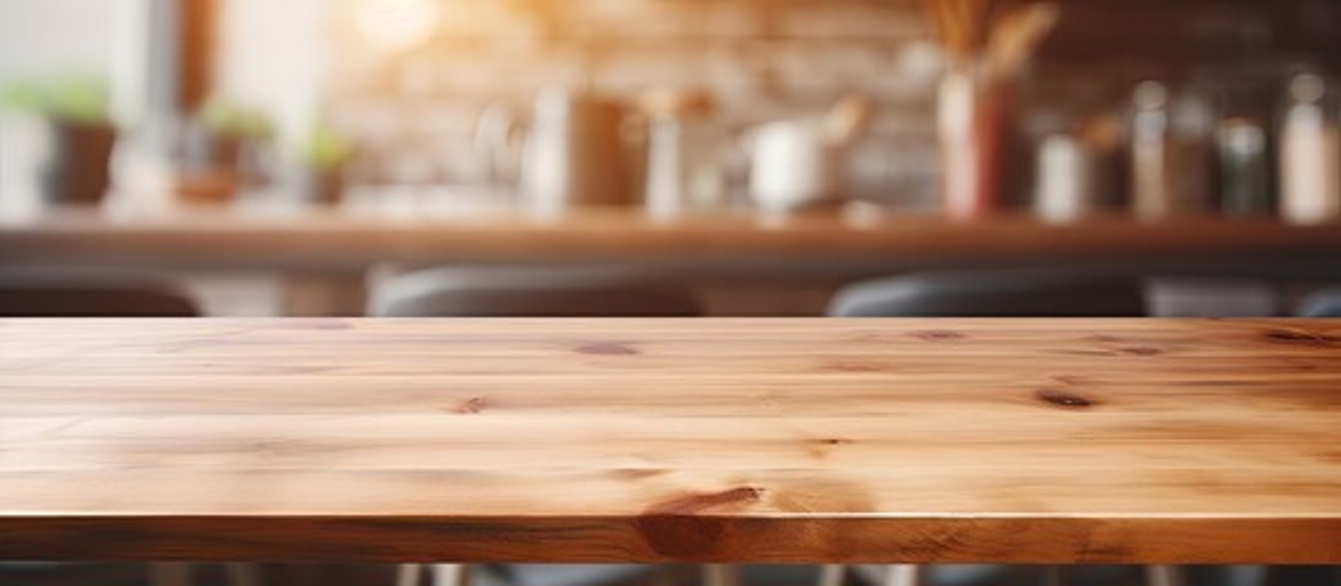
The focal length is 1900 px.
[request] Quick one: the blurred bottle near (1171, 152) or the surface at (592, 501), which is farther out from the camera?
A. the blurred bottle near (1171, 152)
B. the surface at (592, 501)
[reply] A
[request] Quick one: the potted plant near (321, 167) or the surface at (350, 245), which is farther out from the camera?
A. the surface at (350, 245)
B. the potted plant near (321, 167)
[reply] B
[request] Quick one: the surface at (785, 496) or the metal kettle near (560, 152), which is farther out from the camera?
A. the surface at (785, 496)
B. the metal kettle near (560, 152)
[reply] B
